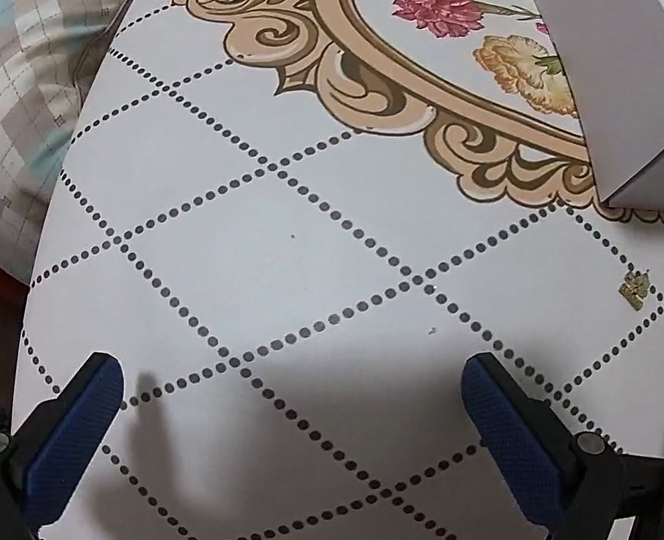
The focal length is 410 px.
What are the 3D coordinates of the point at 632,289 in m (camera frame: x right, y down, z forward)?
(0.113, 0.010, 0.124)

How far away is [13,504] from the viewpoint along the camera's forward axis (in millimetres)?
46

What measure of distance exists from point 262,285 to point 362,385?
0.145 feet

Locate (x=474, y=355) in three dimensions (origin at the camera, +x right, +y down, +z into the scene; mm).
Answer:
(45, 27, 122)

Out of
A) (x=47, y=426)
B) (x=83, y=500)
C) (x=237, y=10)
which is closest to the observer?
(x=47, y=426)

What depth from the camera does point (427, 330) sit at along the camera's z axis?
4.91 inches

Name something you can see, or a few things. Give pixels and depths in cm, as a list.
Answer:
- checked pillow (32, 35): 15.4 cm

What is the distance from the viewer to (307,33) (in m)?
0.15

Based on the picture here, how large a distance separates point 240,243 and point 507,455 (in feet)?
0.34

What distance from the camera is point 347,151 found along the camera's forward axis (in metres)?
0.14

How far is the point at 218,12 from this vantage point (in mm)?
161

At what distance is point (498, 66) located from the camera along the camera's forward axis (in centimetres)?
14.8

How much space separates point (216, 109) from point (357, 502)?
0.15 m

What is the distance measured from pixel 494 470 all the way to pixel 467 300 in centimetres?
5.6

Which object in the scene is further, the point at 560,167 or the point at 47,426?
the point at 560,167

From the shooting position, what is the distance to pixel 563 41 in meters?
0.14

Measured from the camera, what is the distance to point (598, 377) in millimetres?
118

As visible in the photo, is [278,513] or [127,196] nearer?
[278,513]
